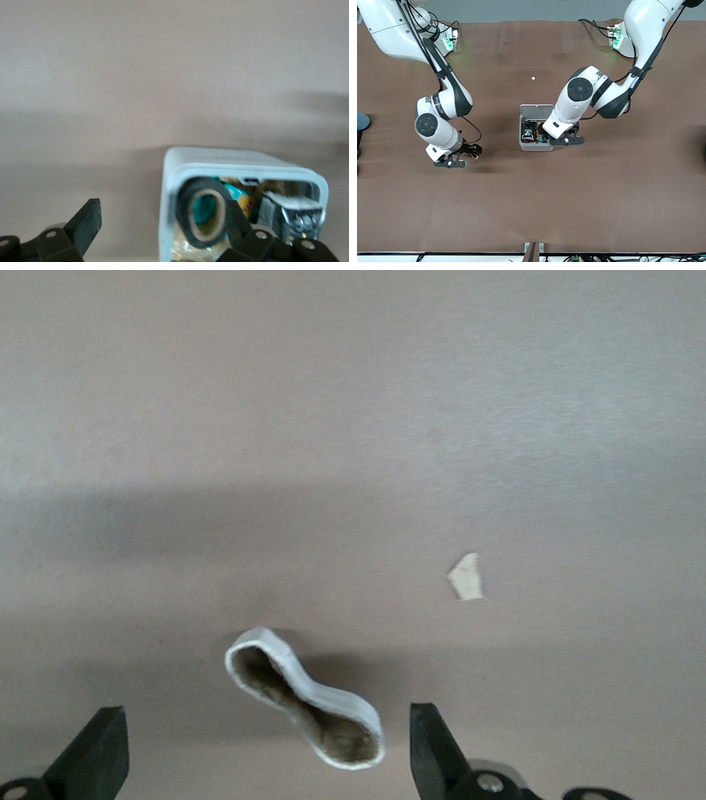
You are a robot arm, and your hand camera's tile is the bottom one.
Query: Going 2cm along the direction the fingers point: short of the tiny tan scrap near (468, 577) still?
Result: yes
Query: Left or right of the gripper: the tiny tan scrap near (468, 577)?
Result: right
